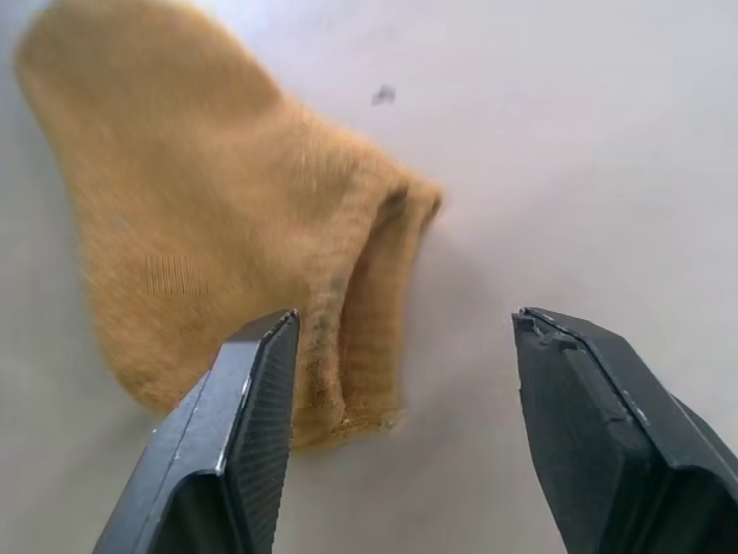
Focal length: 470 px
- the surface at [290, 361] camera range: 9.5 centimeters.
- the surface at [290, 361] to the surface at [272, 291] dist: 3.4 centimeters.
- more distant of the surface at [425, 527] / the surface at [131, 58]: The surface at [131, 58].
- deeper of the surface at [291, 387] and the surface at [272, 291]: The surface at [272, 291].
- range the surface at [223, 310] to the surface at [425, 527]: 7.6 centimeters.
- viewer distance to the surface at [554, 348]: 7.9 centimeters.
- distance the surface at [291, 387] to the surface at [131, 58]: 13.9 centimeters.
